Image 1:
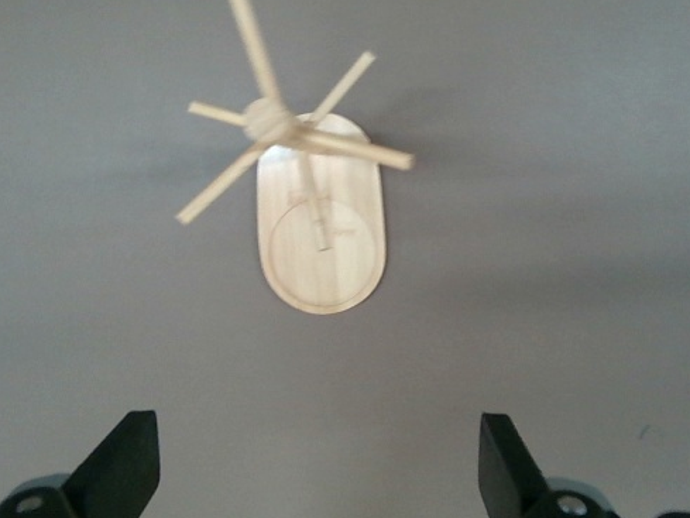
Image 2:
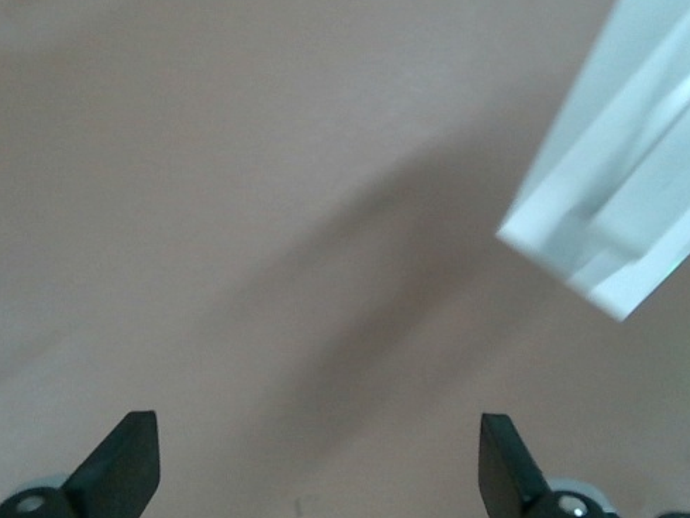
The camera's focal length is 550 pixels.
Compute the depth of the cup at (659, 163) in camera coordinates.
23.8 centimeters

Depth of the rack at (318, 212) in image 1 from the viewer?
58.5 centimeters

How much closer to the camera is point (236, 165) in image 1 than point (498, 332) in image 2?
30.4 centimeters

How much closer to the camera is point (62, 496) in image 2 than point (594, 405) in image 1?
51.3 centimeters

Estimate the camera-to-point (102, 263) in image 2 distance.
58.9 centimeters

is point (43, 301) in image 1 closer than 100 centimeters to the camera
yes

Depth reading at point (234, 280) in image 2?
61.0 centimeters

